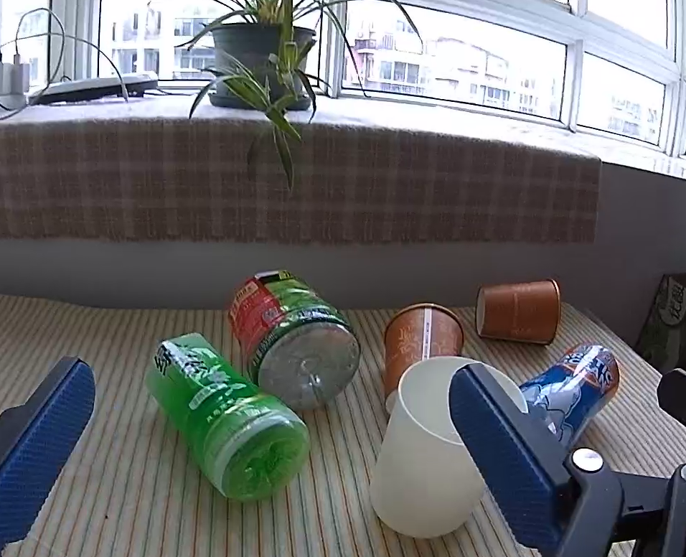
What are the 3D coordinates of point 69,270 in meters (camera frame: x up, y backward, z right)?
(0.004, -0.431, -0.306)

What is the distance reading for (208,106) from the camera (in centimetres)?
47.5

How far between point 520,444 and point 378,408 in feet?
0.905

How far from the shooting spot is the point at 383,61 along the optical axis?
118.1 cm

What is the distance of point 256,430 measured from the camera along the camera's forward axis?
0.225m

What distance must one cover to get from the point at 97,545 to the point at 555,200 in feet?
2.021

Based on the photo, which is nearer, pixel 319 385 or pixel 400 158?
pixel 319 385

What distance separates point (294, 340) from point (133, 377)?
147 millimetres

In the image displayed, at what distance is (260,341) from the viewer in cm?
29.9

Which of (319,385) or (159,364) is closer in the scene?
(159,364)

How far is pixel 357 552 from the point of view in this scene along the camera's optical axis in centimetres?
22.5

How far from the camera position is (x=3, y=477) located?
0.056m

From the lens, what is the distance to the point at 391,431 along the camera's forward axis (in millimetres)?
224

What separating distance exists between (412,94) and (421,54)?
129 millimetres

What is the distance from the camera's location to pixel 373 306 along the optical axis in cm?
54.6

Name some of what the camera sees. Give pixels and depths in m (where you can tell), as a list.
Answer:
- white paper cup (420, 466): 0.207 m
- red-and-green labelled bottle (295, 336): 0.298 m
- green bottle (226, 426): 0.227 m
- potted plant (262, 57)

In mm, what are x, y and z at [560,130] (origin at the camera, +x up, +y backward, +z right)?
(487, -1354, 781)

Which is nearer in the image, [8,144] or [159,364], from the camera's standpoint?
[159,364]
